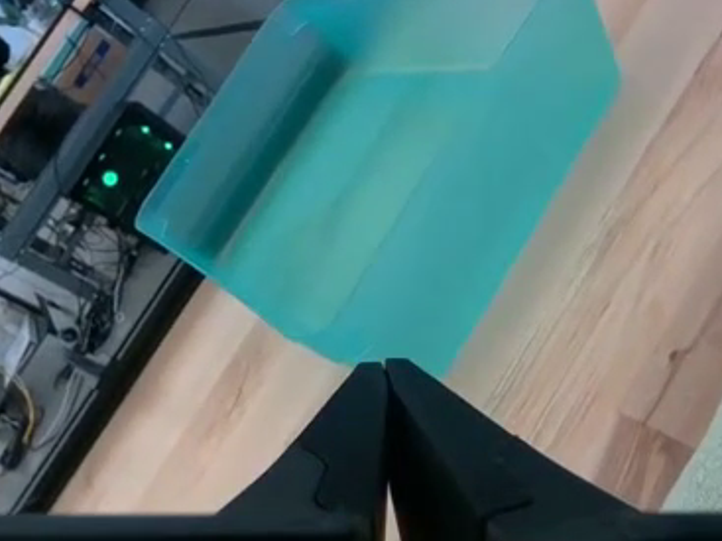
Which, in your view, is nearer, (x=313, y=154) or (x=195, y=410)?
(x=195, y=410)

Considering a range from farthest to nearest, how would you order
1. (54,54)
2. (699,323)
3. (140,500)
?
1. (54,54)
2. (140,500)
3. (699,323)

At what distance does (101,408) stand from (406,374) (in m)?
0.41

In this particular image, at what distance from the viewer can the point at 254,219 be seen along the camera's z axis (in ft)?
1.46

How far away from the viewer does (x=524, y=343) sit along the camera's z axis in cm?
24.8

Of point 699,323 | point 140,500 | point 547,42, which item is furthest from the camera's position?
point 140,500

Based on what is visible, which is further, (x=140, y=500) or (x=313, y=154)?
(x=313, y=154)

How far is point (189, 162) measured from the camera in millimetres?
423

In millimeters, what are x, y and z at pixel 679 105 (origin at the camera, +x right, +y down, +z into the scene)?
(124, -65, 257)

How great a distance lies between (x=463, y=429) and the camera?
0.08 meters

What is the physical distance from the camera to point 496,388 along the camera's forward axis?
0.805 ft

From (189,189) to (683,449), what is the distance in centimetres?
33.2

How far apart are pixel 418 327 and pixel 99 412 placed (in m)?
0.30

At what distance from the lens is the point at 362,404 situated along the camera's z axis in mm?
85

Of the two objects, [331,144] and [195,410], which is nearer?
[195,410]

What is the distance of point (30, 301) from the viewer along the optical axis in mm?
2938

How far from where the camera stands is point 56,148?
2.72m

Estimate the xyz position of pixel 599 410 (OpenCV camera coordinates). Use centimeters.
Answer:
(7.9, 4.6, 21.5)

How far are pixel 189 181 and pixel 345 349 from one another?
9.37 inches

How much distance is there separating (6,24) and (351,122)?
2.91 meters

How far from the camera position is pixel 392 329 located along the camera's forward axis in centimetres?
24.1

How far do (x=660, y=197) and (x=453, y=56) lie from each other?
16.2 cm

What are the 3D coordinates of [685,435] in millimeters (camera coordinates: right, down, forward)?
(96, 49, 194)
